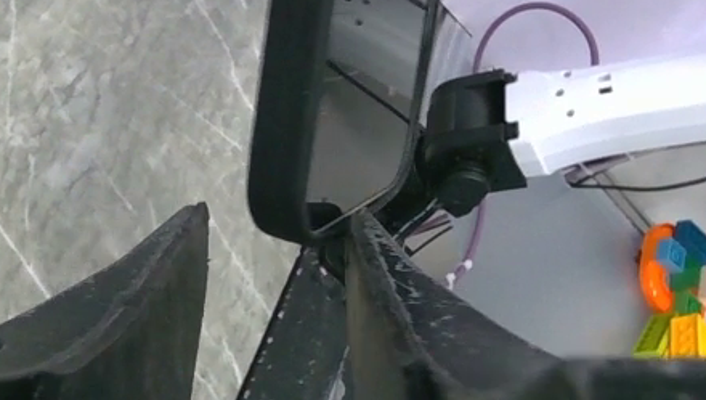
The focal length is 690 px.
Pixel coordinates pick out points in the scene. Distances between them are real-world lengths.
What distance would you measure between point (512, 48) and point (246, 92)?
15.36 inches

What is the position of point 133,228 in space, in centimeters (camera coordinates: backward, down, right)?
(-43.4, 1.8, -13.9)

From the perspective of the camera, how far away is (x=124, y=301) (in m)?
0.091

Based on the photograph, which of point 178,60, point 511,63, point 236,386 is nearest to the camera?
point 236,386

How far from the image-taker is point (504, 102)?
49.0 cm

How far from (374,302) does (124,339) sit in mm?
34

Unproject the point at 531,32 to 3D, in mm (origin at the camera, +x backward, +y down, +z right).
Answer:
(-783, -189, 201)

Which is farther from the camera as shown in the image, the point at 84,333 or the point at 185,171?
the point at 185,171

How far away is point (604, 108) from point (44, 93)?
1.178 ft

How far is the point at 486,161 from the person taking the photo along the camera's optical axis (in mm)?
496

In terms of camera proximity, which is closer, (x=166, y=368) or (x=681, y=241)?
(x=166, y=368)

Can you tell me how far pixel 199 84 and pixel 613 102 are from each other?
289 millimetres

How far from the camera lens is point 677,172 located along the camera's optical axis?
862mm

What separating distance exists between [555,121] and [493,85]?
0.183ft

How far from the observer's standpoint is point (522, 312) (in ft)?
2.314

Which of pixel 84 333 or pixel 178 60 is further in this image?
pixel 178 60

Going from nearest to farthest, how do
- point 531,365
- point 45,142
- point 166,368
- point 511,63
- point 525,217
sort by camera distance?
1. point 531,365
2. point 166,368
3. point 45,142
4. point 525,217
5. point 511,63

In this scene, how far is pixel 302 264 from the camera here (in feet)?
1.723

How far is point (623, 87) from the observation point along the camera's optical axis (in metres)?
0.458

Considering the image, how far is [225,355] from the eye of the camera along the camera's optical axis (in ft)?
1.490

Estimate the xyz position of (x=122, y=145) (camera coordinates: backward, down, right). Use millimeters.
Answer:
(-446, -36, -152)

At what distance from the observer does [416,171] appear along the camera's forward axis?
537 millimetres

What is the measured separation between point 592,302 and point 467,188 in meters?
0.382
